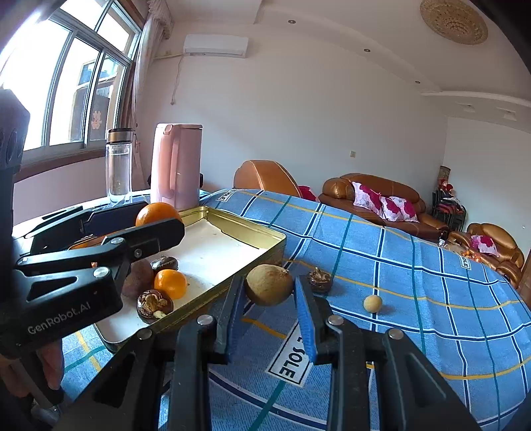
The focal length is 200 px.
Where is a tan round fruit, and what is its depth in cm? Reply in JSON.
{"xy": [269, 285], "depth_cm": 11.2}
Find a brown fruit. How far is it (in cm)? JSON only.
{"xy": [138, 278], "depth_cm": 18.1}
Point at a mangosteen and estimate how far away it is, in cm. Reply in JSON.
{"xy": [319, 280], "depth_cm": 27.3}
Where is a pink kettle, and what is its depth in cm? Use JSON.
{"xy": [176, 166], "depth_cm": 42.0}
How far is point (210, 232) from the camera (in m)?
0.387
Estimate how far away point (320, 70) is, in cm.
210.8
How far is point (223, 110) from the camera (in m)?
2.161
